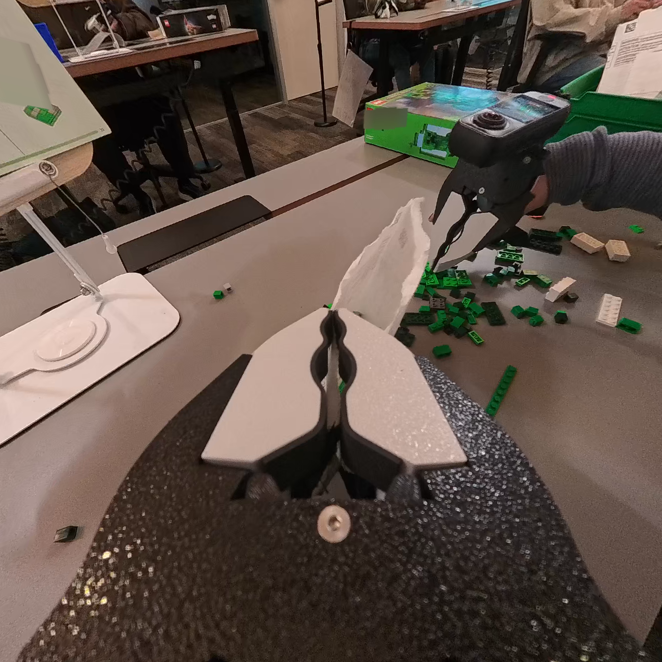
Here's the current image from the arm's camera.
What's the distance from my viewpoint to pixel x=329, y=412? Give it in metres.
0.187 metres
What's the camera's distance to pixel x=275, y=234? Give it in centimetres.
46.1 centimetres
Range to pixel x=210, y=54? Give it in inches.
49.7 inches
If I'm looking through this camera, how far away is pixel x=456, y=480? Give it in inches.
2.4 inches
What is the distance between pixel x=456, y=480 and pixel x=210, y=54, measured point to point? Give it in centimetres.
185.3 centimetres
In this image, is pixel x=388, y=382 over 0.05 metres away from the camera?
Yes
